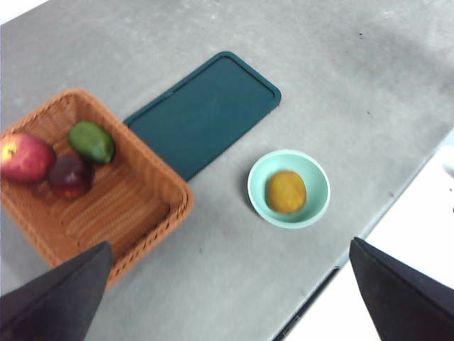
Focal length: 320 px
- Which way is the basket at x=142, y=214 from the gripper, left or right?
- Left.
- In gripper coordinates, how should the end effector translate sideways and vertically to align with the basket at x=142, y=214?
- Left: 0.138 meters, then down: 0.164 meters.
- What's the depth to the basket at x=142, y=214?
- Roughly 0.494 meters.
